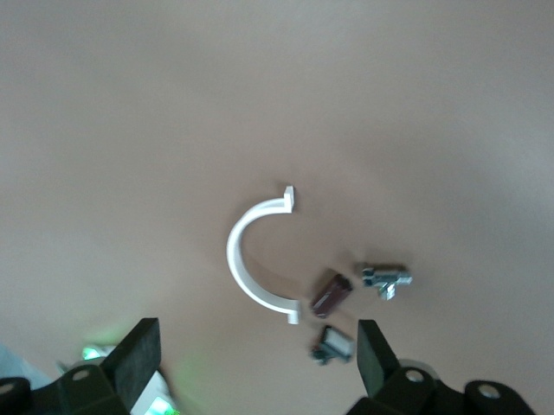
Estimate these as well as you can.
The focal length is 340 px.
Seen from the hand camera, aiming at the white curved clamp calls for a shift up.
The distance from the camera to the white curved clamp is 42.3 cm.
